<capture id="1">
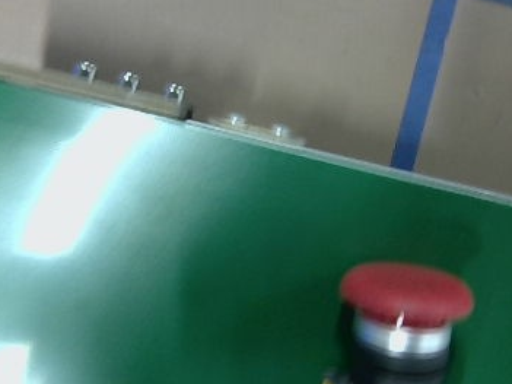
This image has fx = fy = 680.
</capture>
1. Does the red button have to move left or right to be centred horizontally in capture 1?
left
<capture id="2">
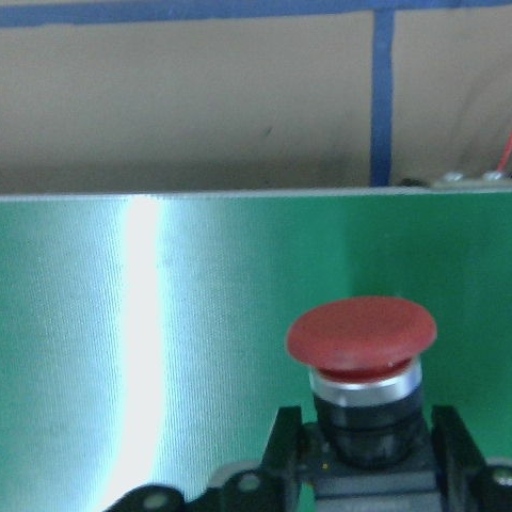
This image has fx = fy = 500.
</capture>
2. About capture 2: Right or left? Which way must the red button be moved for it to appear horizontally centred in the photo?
left
